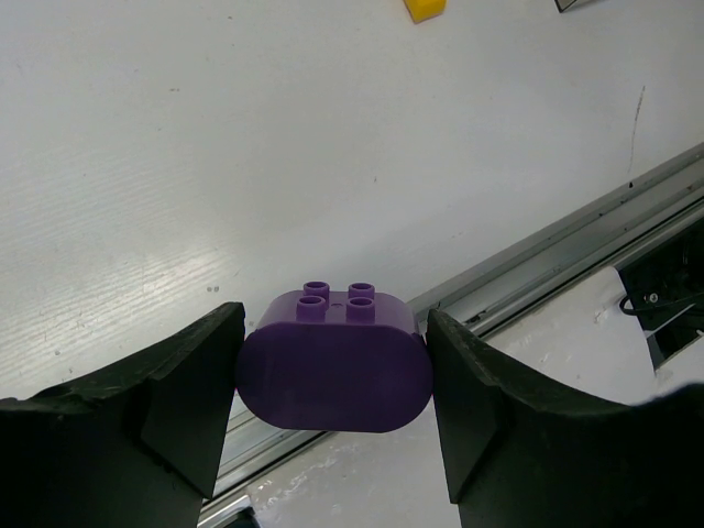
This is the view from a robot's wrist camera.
As for the spot at (595, 133) and the spot at (166, 118), the farther away is the spot at (595, 133).
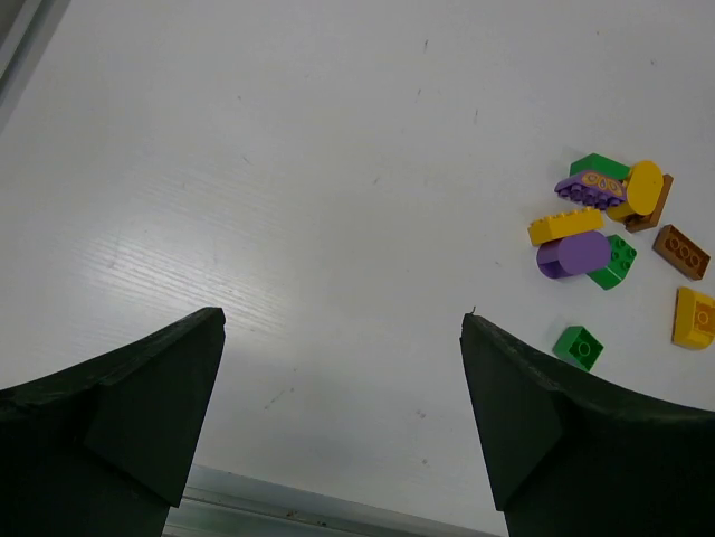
As for the spot at (355, 497) and the spot at (618, 500), the farther away is the spot at (355, 497).
